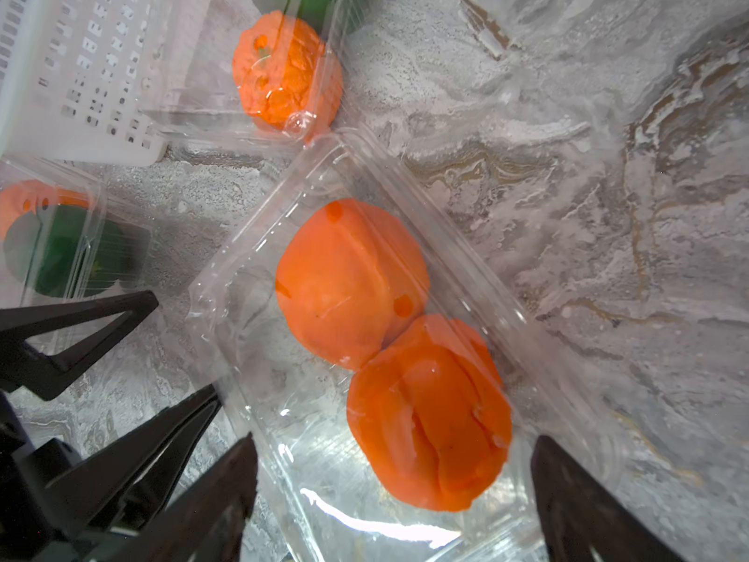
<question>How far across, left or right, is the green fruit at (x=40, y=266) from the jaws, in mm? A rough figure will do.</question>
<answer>Maybe 236mm left.</answer>
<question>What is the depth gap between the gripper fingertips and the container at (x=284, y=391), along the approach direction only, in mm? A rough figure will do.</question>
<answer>Approx. 100mm.</answer>
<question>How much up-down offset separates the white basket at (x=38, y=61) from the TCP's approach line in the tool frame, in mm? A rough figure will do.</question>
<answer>A correction of 110mm up.</answer>
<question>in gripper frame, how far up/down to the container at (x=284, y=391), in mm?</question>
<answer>Go 78mm down.</answer>
